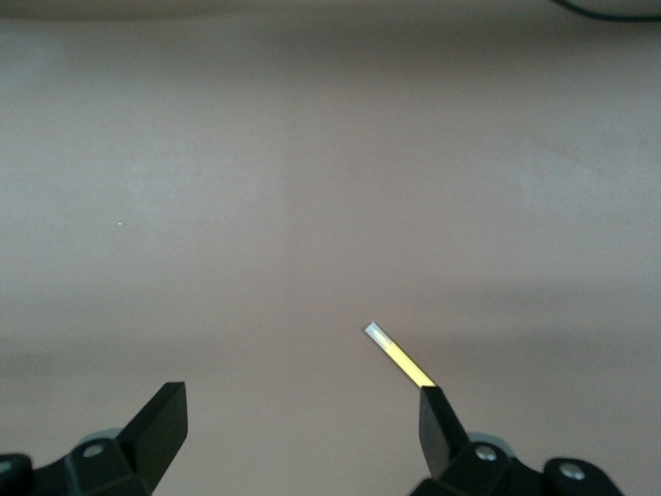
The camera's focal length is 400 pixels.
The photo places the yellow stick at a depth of fifty centimetres.
